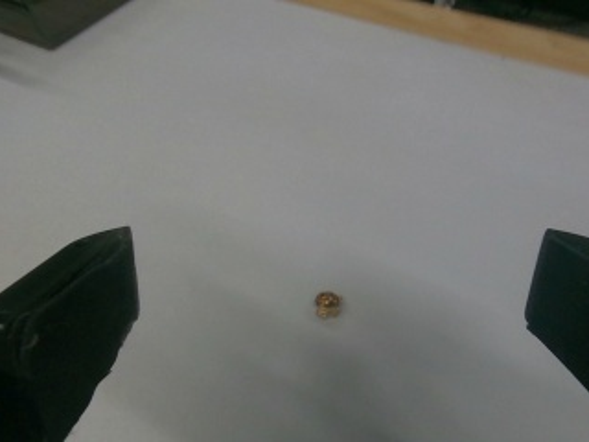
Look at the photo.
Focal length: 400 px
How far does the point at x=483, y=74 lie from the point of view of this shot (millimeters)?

304

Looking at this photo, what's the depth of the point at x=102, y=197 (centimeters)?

23.0

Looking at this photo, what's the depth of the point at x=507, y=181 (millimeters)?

241

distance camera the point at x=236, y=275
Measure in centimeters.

20.2

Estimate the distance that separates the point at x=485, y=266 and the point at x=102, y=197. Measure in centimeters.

21.4

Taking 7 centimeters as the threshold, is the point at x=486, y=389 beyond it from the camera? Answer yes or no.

Yes

